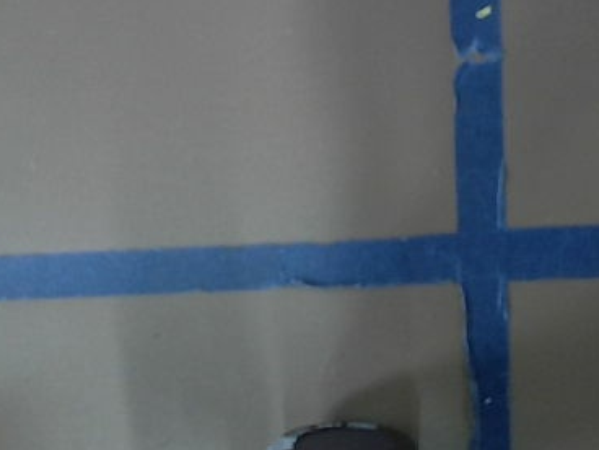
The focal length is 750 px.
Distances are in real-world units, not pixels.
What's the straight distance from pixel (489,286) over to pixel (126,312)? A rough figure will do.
3 inches
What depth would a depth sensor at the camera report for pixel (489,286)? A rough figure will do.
6 inches
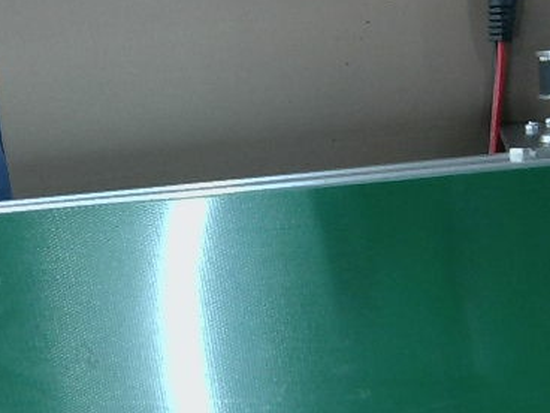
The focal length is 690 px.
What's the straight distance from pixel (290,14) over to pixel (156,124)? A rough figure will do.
3 inches
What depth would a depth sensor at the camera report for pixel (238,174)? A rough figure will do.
11 inches
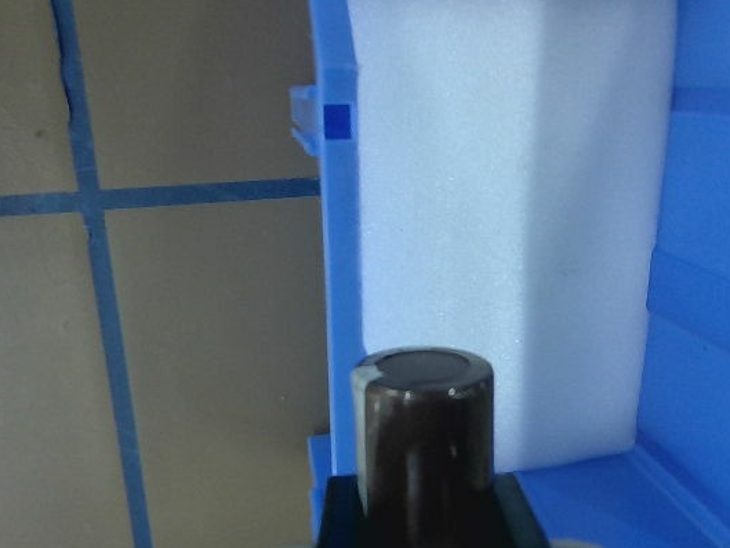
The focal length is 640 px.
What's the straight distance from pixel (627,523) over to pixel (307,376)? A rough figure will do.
8 inches
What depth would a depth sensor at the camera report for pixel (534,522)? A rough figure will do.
5 inches
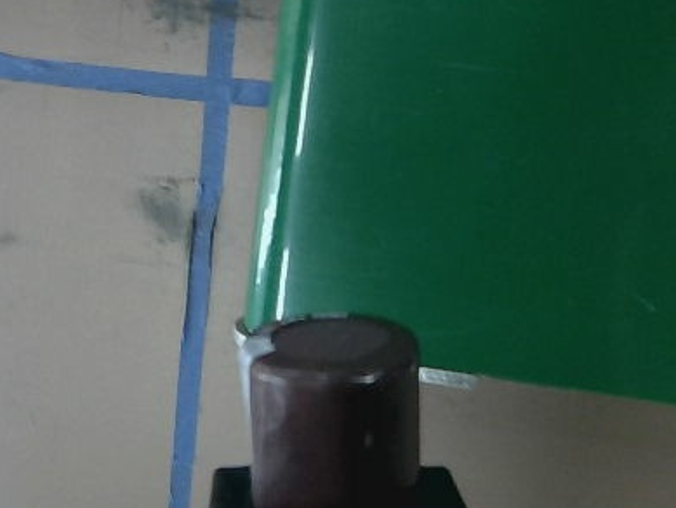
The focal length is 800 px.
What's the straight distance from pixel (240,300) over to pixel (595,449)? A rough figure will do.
6 inches
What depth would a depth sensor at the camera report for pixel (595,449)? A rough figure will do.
14 inches
